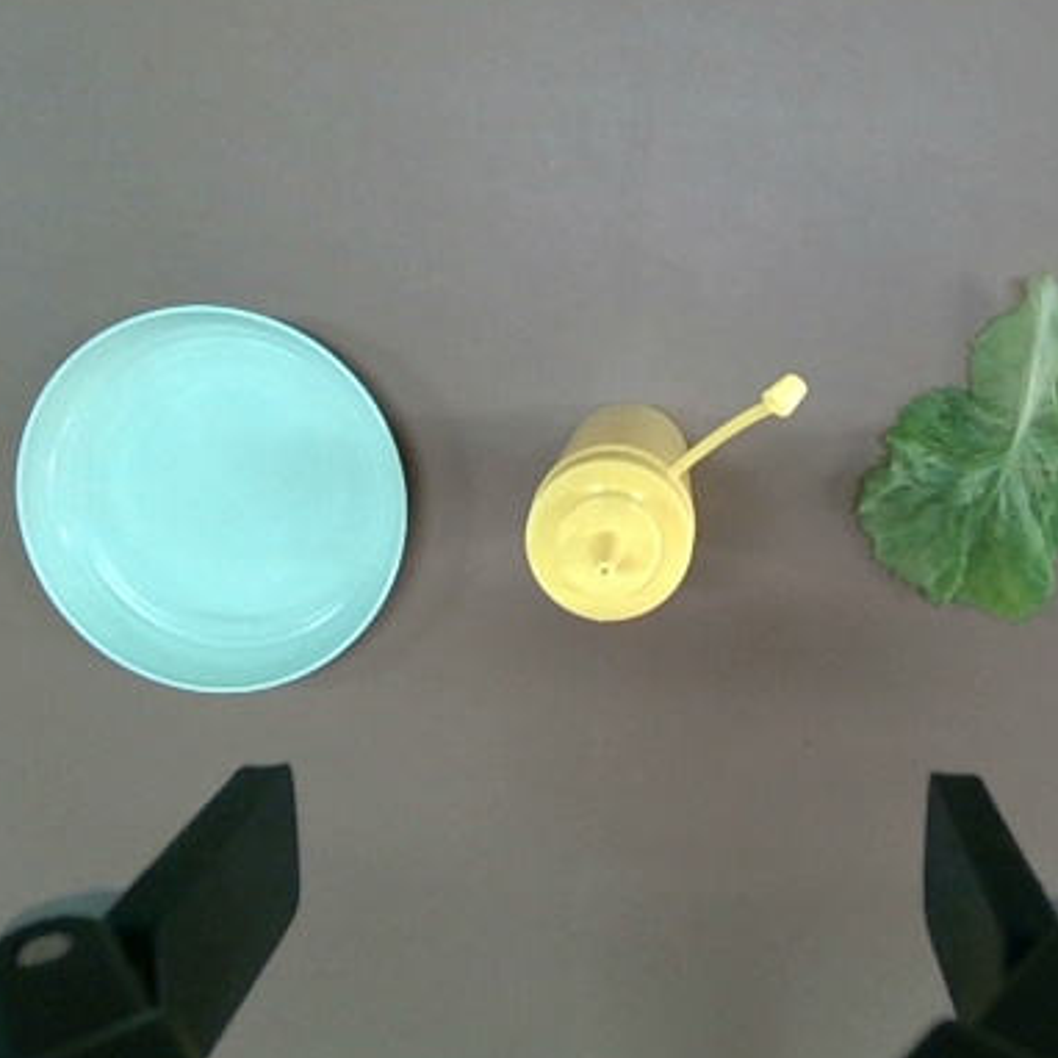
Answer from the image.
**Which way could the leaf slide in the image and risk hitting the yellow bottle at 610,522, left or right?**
left

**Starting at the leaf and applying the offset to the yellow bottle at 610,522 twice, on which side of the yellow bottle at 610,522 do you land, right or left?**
left

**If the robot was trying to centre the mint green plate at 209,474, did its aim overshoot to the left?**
no

